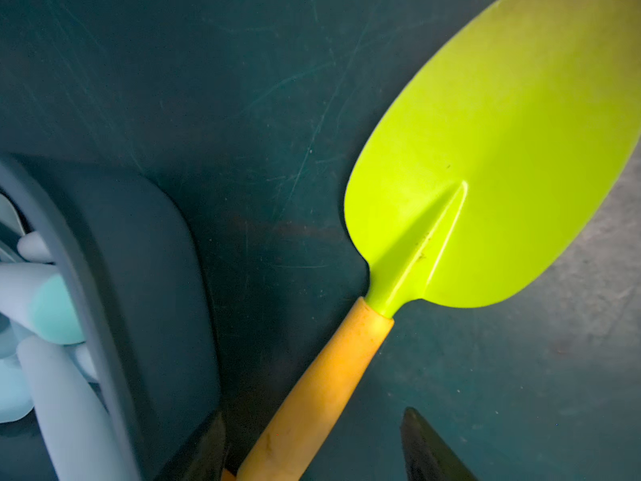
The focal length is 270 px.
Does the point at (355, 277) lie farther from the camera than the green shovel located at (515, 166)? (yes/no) Yes.
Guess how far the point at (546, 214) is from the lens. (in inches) About 3.8 inches.
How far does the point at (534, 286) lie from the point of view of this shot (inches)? About 4.1 inches.
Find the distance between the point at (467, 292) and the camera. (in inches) About 4.3 inches.
